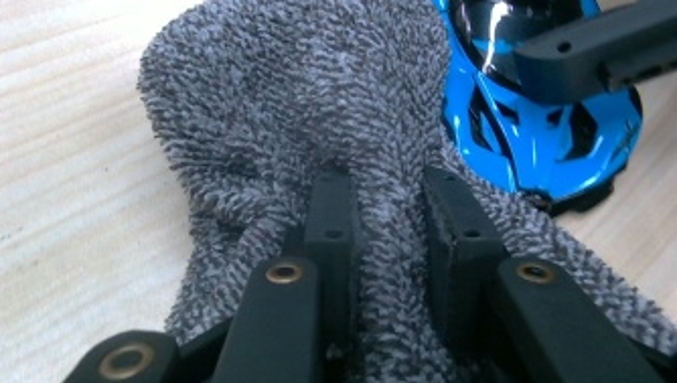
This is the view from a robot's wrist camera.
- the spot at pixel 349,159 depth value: 8.5 centimetres
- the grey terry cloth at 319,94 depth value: 8.6 centimetres
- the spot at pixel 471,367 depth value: 7.6 centimetres
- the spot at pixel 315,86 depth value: 8.7 centimetres
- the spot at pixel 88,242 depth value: 11.8 centimetres
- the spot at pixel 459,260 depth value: 6.9 centimetres
